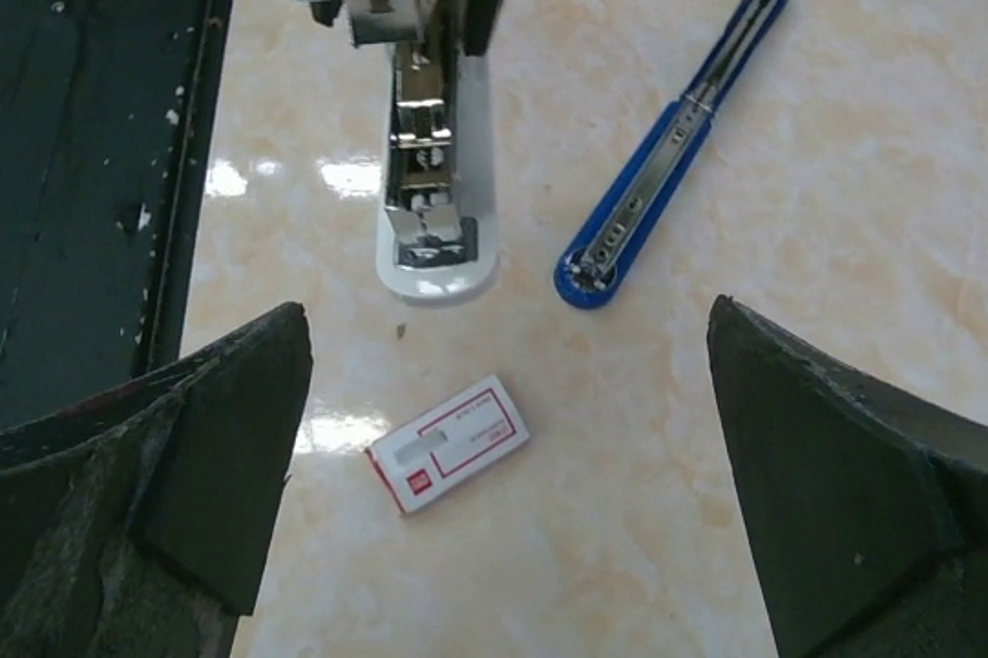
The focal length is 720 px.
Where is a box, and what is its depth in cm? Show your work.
Pixel: (466, 434)
Edge pixels: (385, 482), (512, 406)
Size in pixels = √((512 − 385)² + (482 − 406)²) = 148 px
True size ≈ 7.1 cm
Distance from the camera = focal length × true size / size in pixels = 720 × 7.1 / 148 = 34.5 cm
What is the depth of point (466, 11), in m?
0.163
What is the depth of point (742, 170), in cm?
45.5
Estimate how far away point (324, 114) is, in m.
0.430
